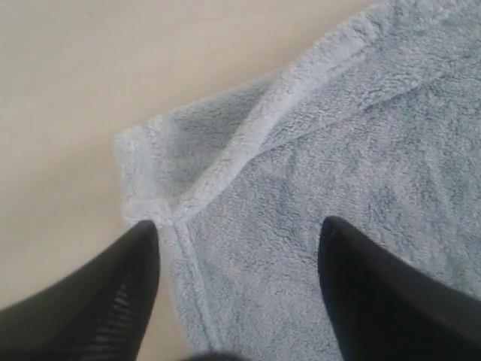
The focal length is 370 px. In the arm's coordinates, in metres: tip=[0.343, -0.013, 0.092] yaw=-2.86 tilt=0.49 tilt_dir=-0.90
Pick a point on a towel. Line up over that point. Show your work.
Towel: at (361, 133)
Spot straight below the gripper: (275, 232)
Gap right in the image ≈ 0.051 m
Gap up in the image ≈ 0.059 m
Image right, in the arm's axes = (cos(yaw), sin(yaw)) = (cos(-2.86), sin(-2.86)) = (-0.961, -0.278)
Image up, in the arm's axes = (-sin(yaw), cos(yaw)) = (0.278, -0.961)
Move = gap right * image right + gap up * image up = 0.051 * (-0.961, -0.278) + 0.059 * (0.278, -0.961) = (-0.033, -0.071) m
Goal = tip + move = (0.343, -0.013) + (-0.033, -0.071) = (0.310, -0.084) m
Distance to move = sqrt((-0.033)^2 + (-0.071)^2) = 0.078 m
Lined up already (within 0.02 m)? 0.078 >= 0.02, so no
